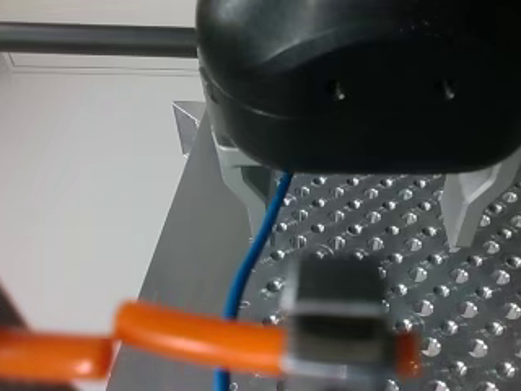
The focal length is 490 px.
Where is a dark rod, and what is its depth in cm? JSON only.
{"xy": [96, 39], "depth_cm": 49.7}
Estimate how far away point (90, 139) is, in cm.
142.5
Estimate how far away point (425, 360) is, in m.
0.210
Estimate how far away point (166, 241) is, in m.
0.257
